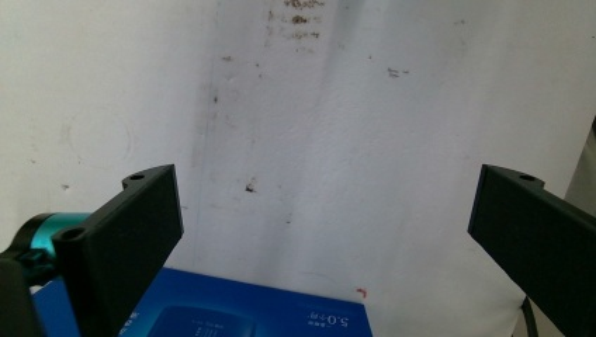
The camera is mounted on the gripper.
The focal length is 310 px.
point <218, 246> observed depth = 0.263 meters
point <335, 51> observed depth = 0.228 meters
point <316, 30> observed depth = 0.225 meters
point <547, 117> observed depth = 0.236 meters
